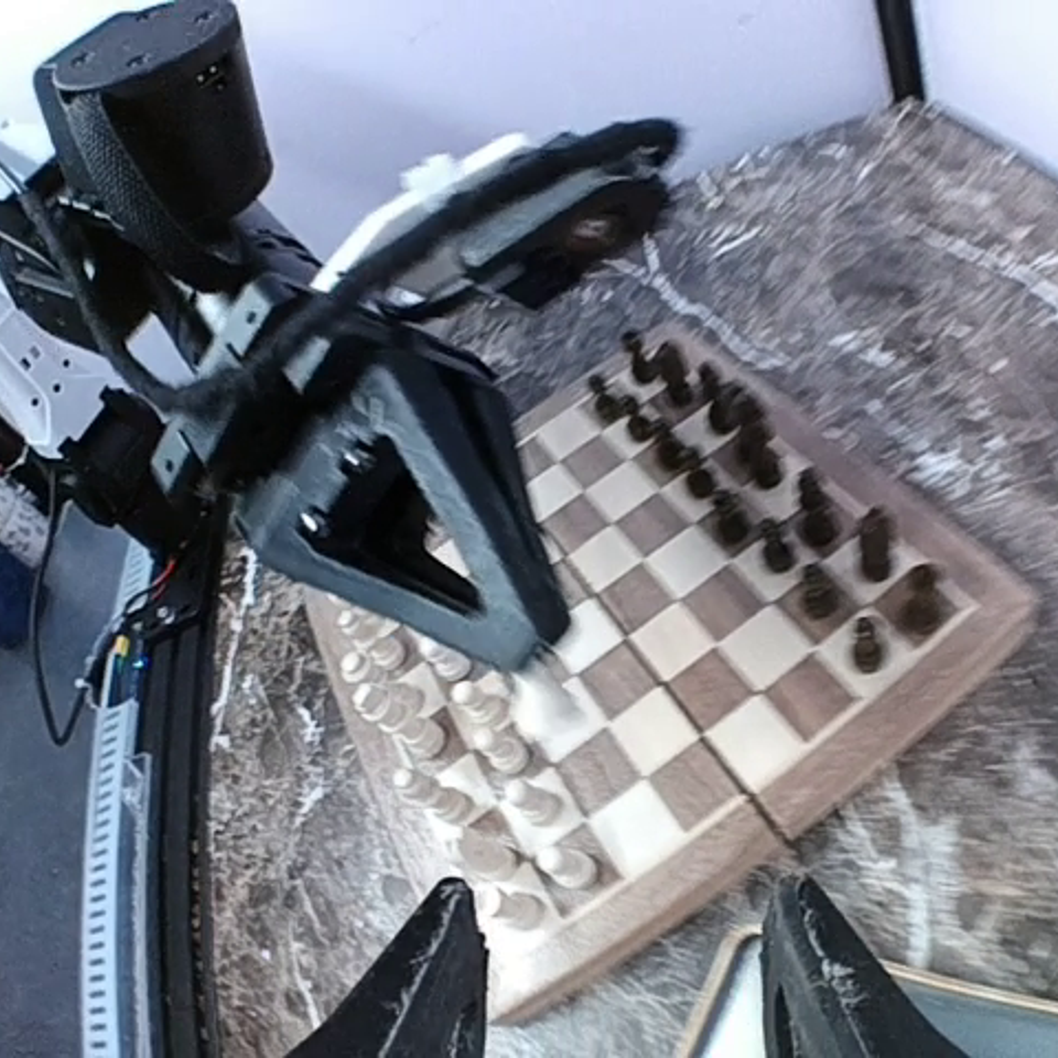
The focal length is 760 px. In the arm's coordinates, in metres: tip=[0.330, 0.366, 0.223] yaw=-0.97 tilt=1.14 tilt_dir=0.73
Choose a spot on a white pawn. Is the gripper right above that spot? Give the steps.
White pawn: pixel (569, 869)
Spot straight below the gripper: (781, 991)
Error right in the picture ≈ -0.073 m
Error up in the picture ≈ 0.049 m
Picture right, in the arm's axes = (cos(yaw), sin(yaw)) = (cos(-0.97), sin(-0.97)) = (0.565, -0.825)
Picture up, in the arm's axes = (-sin(yaw), cos(yaw)) = (0.825, 0.565)
Move = error right × picture right + error up × picture up = -0.073 × (0.565, -0.825) + 0.049 × (0.825, 0.565) = (-0.001, 0.088) m
New position = tip + move = (0.330, 0.366) + (-0.001, 0.088) = (0.329, 0.454) m
Length of the move = √((-0.001)² + 0.088²) = 0.088 m
Lined up (within 0.02 m)? 0.088 ≥ 0.02, so no
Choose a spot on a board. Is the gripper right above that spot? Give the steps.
Board: pixel (732, 726)
Spot straight below the gripper: (781, 991)
Error right in the picture ≈ -0.008 m
Error up in the picture ≈ 0.106 m
Picture right, in the arm's axes = (cos(yaw), sin(yaw)) = (cos(-0.97), sin(-0.97)) = (0.565, -0.825)
Picture up, in the arm's axes = (-sin(yaw), cos(yaw)) = (0.825, 0.565)
Move = error right × picture right + error up × picture up = -0.008 × (0.565, -0.825) + 0.106 × (0.825, 0.565) = (0.083, 0.066) m
New position = tip + move = (0.330, 0.366) + (0.083, 0.066) = (0.413, 0.432) m
Length of the move = √(0.083² + 0.066²) = 0.106 m
Lined up (within 0.02 m)? 0.106 ≥ 0.02, so no
